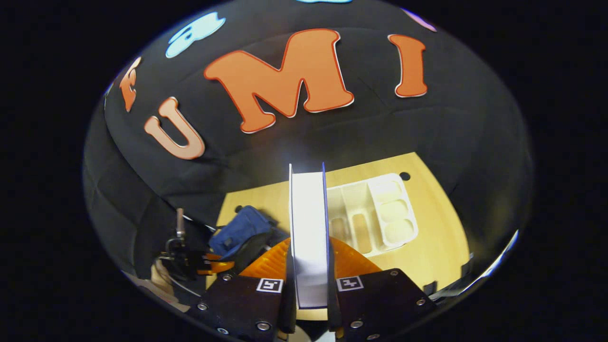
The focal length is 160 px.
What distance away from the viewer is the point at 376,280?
0.06 meters

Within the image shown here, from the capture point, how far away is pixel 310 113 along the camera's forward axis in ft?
1.40

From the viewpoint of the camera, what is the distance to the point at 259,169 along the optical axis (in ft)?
2.12

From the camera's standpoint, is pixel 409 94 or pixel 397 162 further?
pixel 397 162

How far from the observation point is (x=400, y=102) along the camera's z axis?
0.39 meters

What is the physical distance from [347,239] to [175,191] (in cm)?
96.2

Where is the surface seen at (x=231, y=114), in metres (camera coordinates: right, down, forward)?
(-0.222, -0.205, 0.389)

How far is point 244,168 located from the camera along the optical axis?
626mm

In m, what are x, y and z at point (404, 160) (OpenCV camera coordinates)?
(0.495, -0.078, 0.643)

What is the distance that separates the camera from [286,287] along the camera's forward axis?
0.208 feet

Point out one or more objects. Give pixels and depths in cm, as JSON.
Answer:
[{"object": "shelf", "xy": [375, 209], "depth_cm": 38.8}, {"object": "bag", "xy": [240, 230], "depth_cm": 52.5}]

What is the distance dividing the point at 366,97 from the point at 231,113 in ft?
1.36

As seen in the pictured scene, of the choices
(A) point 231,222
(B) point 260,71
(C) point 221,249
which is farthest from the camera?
(A) point 231,222

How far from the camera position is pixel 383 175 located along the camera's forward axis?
421 mm

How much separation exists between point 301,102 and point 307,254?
1.354 feet

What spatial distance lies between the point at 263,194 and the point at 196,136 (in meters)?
0.46

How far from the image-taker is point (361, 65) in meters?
0.29

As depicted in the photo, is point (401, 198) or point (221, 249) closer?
point (401, 198)
